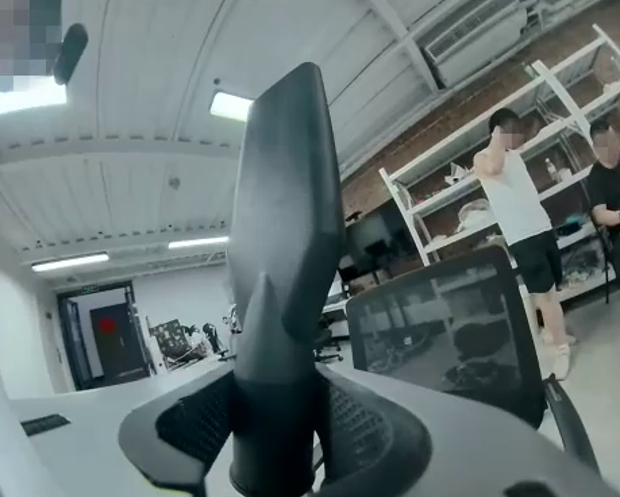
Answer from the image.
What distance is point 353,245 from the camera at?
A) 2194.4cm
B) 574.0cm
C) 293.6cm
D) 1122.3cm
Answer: C
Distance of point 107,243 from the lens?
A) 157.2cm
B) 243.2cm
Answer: B
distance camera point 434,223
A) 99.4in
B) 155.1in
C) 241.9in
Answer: A
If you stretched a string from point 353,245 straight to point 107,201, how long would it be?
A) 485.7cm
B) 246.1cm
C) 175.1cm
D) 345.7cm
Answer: D
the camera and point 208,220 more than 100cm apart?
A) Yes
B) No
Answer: A
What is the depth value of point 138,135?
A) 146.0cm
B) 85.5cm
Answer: A
